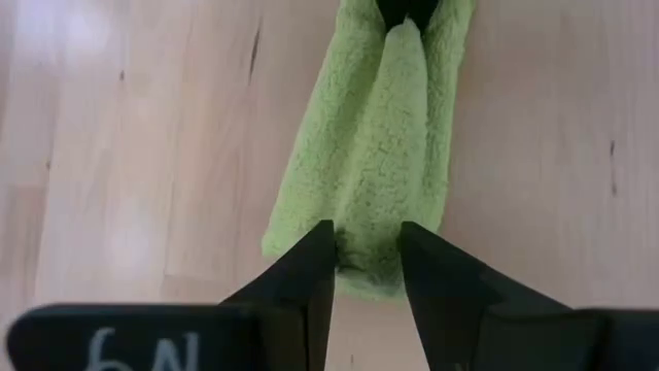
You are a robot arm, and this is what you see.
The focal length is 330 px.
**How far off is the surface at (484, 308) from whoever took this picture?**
around 56 mm

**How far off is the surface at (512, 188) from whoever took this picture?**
around 145 mm

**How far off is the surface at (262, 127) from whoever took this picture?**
around 177 mm

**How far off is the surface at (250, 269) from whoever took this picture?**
around 172 mm

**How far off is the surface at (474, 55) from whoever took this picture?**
around 153 mm

